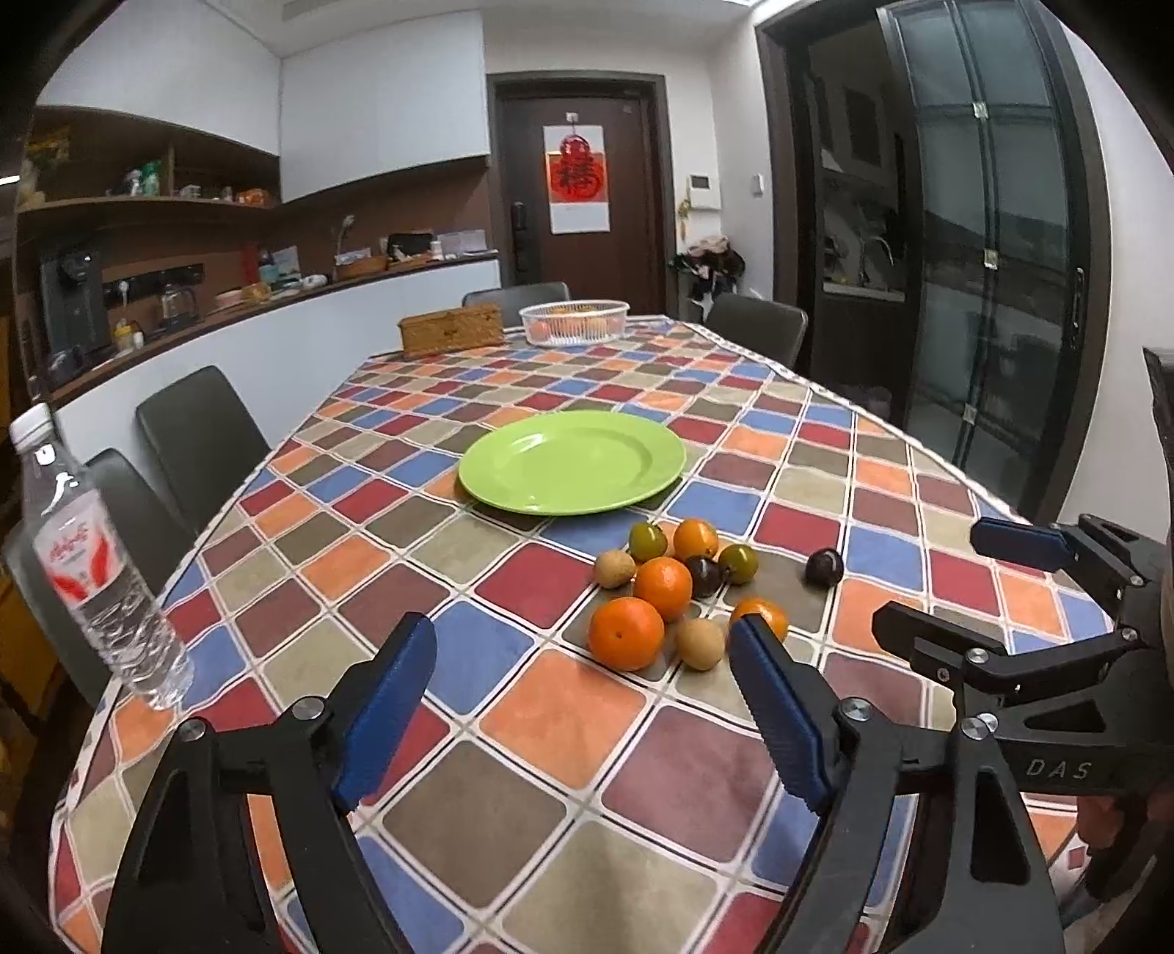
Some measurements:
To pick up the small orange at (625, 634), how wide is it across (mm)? 41mm
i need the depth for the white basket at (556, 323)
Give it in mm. 947mm
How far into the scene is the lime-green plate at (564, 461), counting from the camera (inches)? 18in
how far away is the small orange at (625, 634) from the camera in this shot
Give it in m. 0.23m
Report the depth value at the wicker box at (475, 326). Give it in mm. 1016mm
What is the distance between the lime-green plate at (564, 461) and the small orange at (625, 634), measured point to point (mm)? 257mm
